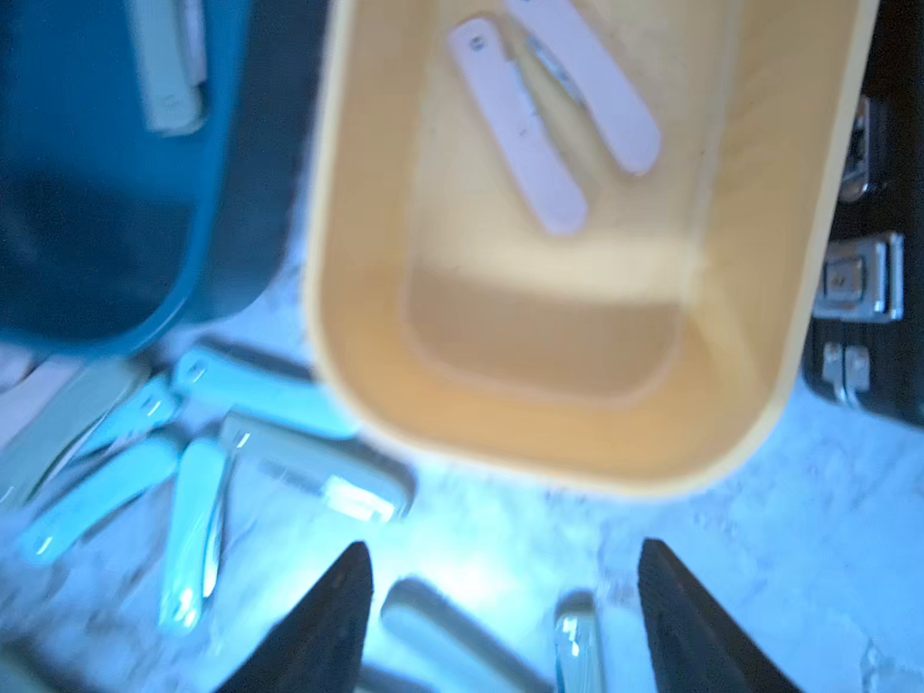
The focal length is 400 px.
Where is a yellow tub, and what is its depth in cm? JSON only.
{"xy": [593, 360], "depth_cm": 19.2}
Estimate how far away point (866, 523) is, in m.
0.197
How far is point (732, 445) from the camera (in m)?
0.132
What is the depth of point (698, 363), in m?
0.174
